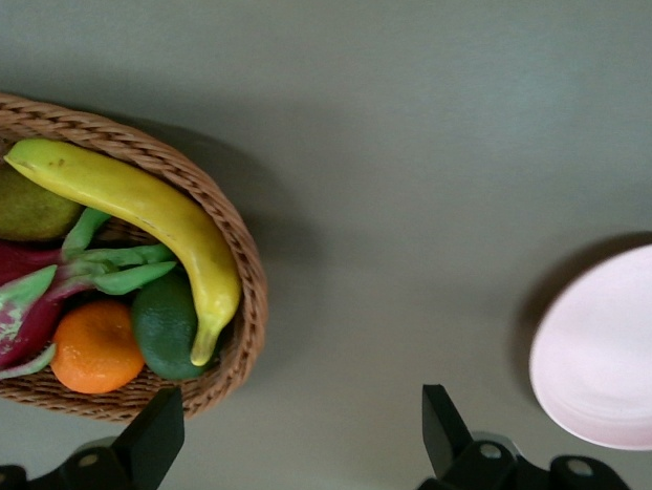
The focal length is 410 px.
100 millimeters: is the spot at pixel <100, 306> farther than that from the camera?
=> yes
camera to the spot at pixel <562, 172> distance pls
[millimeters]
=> 308 millimeters
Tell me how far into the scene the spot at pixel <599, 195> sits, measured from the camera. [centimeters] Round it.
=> 31 centimeters
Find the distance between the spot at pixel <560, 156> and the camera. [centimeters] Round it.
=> 30 centimeters
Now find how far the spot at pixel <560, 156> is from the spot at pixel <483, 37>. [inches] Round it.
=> 4 inches
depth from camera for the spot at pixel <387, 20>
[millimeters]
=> 284 millimeters
